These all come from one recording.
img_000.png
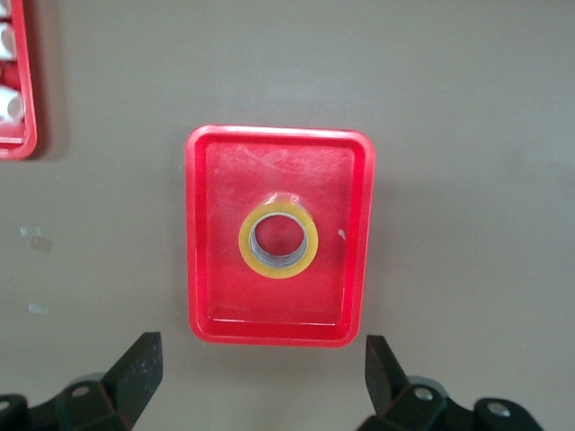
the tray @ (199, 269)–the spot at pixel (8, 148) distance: 12.5 in
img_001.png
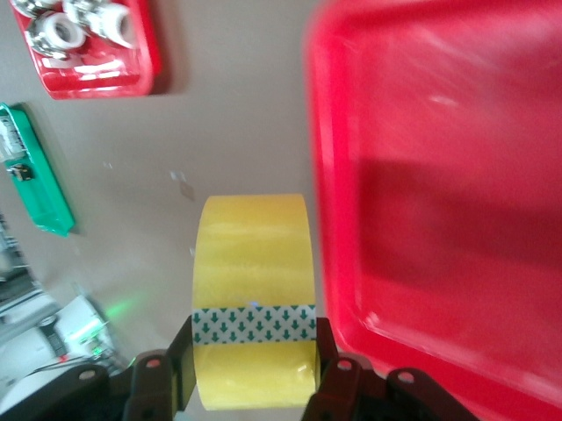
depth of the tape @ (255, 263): 5.3 in
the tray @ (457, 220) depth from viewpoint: 10.2 in
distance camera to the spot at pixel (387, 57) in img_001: 9.6 in
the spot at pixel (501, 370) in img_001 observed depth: 11.3 in
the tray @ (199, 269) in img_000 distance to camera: 20.6 in
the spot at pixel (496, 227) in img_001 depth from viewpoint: 9.6 in
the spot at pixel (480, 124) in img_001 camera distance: 8.8 in
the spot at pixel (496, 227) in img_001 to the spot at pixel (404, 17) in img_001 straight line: 6.2 in
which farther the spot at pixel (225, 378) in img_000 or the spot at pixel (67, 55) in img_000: the spot at pixel (225, 378) in img_000
